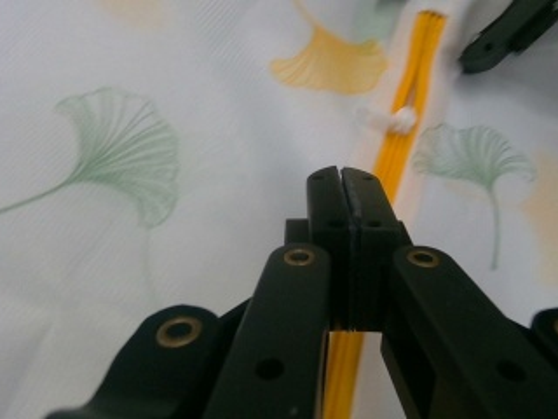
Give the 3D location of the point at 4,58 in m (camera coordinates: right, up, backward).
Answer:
(-0.096, 0.053, -0.142)

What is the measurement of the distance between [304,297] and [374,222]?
0.026 metres

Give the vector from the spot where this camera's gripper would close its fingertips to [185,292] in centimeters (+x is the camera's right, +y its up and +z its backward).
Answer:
(-4.8, -2.3, -0.7)

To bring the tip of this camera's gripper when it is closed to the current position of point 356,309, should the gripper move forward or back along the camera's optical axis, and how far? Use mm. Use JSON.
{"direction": "back", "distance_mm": 29}

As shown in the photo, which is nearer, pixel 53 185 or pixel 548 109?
pixel 53 185

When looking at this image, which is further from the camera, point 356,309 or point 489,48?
point 489,48

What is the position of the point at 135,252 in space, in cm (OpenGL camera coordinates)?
(-4.4, -1.3, -12.1)

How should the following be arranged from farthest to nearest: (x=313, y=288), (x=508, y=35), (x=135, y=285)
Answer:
(x=508, y=35), (x=135, y=285), (x=313, y=288)

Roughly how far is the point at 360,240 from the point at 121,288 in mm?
77

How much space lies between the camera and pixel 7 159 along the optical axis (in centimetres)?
12.8

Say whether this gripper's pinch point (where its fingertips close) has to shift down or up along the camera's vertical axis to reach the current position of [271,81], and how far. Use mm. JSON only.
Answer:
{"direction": "up", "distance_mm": 52}

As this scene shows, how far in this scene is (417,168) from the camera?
0.470 feet

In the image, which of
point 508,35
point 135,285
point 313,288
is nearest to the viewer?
point 313,288

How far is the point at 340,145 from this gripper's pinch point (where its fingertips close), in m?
0.043

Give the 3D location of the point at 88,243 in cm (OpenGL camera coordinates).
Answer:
(-5.8, -1.0, -12.1)

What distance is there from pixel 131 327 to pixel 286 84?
4.01 inches

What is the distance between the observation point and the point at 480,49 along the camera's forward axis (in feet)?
0.485

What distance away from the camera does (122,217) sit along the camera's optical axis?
0.409 feet

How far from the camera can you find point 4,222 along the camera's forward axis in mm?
121

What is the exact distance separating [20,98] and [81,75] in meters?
0.021

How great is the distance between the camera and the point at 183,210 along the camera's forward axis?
127 millimetres

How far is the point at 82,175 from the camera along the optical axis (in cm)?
12.8

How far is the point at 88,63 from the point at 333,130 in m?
0.093

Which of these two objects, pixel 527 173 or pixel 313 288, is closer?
pixel 313 288

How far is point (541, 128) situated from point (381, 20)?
0.087 metres

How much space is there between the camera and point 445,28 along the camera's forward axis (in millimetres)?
161

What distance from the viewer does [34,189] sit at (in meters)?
0.125
